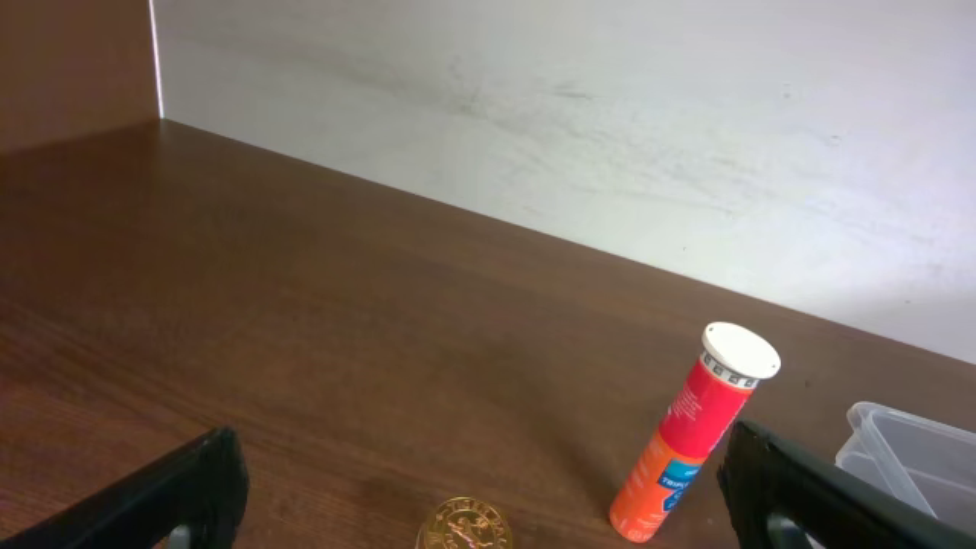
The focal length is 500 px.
1. Which is nearer to the fingertips of the gripper, the container at pixel x=931, y=447 or the white cap at pixel x=740, y=349?
white cap
